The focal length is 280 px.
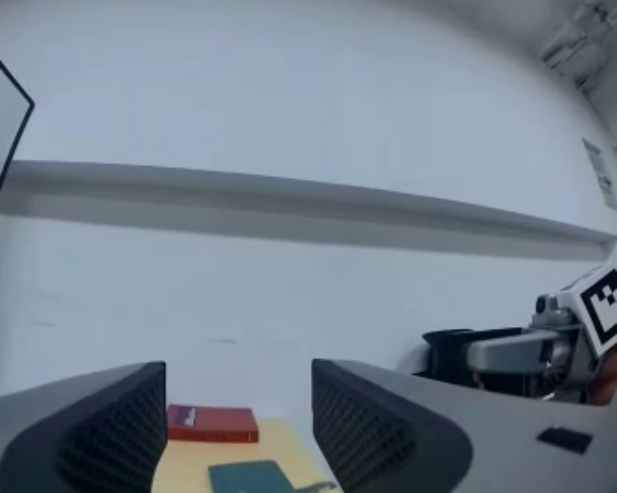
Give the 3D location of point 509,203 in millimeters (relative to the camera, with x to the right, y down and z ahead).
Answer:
(881, -173, 1120)

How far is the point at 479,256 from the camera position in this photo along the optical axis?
118.7cm

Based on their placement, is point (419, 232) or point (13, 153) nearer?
point (13, 153)

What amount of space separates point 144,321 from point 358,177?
819 mm

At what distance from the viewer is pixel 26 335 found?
605mm

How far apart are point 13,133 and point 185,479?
110.4 centimetres

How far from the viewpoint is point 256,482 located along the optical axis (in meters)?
0.43

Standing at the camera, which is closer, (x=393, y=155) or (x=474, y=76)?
(x=393, y=155)

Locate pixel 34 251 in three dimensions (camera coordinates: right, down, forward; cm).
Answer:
(-92.0, 3.2, 66.6)

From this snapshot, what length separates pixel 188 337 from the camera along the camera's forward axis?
78.0 cm

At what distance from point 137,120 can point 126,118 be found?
41 mm

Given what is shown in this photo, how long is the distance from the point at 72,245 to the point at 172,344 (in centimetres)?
47.8

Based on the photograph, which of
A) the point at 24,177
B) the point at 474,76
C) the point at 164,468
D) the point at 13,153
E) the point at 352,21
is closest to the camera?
the point at 164,468

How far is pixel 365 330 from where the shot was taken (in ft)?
3.13

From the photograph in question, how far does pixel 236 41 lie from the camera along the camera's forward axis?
92.2 cm

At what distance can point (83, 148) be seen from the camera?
64.9cm

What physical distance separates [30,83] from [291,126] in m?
1.05

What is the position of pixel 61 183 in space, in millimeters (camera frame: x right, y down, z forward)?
(-867, -221, 732)

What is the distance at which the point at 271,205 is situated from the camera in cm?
95.2

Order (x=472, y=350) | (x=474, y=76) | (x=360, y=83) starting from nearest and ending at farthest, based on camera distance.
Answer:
(x=472, y=350)
(x=360, y=83)
(x=474, y=76)

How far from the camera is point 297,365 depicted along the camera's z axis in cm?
86.0

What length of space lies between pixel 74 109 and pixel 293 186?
31.86 inches

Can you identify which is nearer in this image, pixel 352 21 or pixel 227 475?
pixel 227 475
